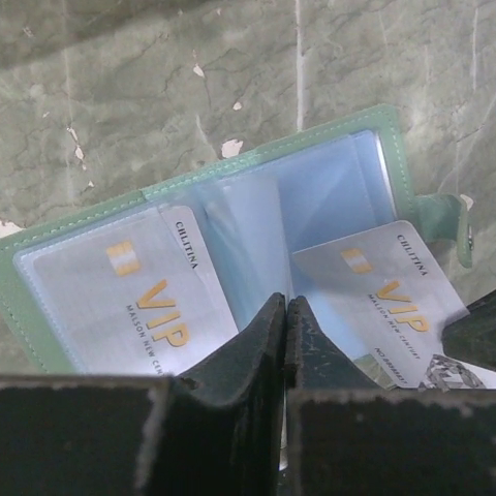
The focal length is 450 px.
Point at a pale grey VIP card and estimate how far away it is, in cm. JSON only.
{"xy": [116, 281], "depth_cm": 15.4}
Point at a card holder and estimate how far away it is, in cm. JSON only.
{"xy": [313, 188], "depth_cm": 16.9}
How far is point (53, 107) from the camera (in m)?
0.14
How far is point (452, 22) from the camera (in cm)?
17.8
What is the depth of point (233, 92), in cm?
16.0
